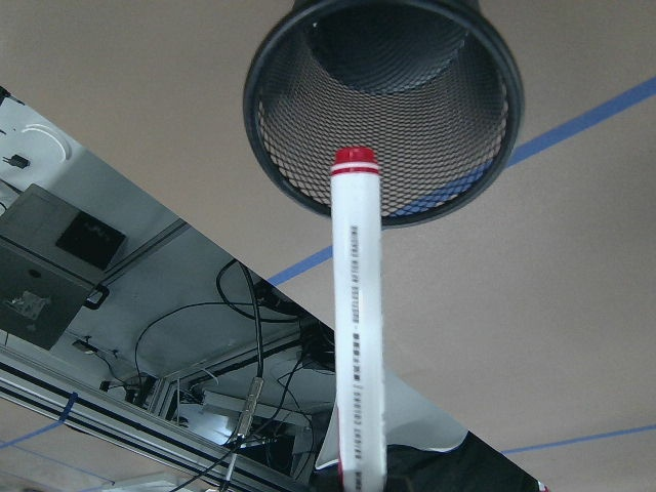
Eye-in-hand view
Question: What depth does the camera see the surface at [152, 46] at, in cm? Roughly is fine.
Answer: Approximately 26 centimetres.

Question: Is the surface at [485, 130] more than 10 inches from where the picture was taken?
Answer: No.

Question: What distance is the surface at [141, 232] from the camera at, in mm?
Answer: Approximately 1501 millimetres.

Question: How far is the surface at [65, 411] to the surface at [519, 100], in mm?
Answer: Approximately 879 millimetres.

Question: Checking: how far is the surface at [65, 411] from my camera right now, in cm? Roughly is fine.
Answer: Approximately 80 centimetres.

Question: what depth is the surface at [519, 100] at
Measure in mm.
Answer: Approximately 148 millimetres.

